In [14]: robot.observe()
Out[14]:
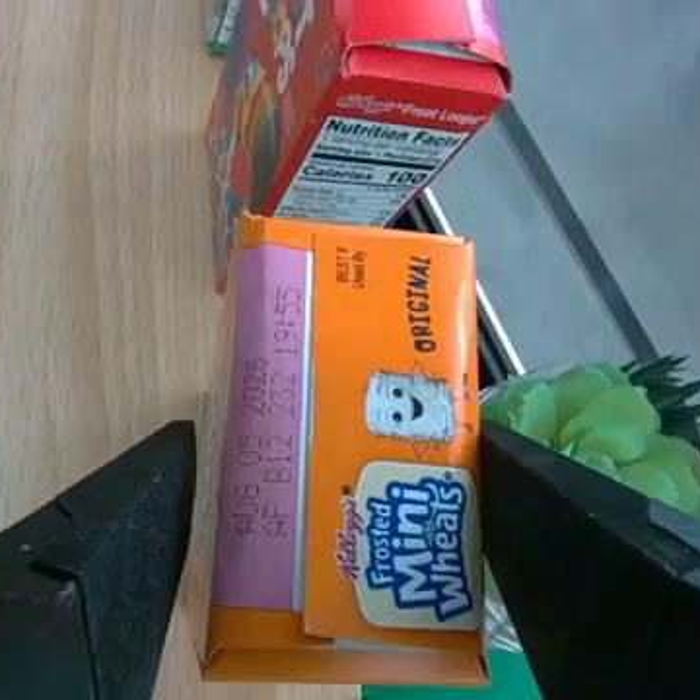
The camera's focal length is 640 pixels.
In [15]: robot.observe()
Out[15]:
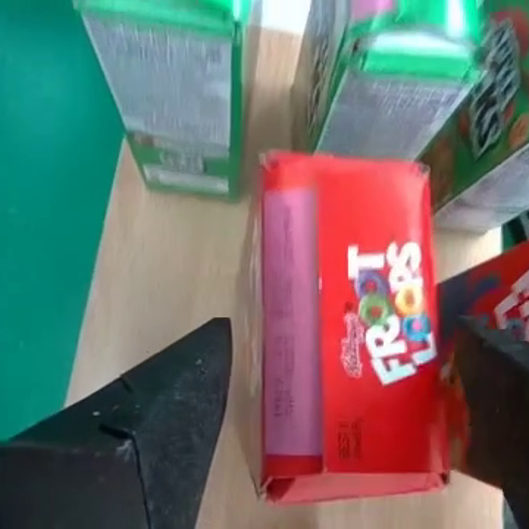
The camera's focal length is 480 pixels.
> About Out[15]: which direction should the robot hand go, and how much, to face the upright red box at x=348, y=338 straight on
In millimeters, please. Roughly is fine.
left 2 / up 7
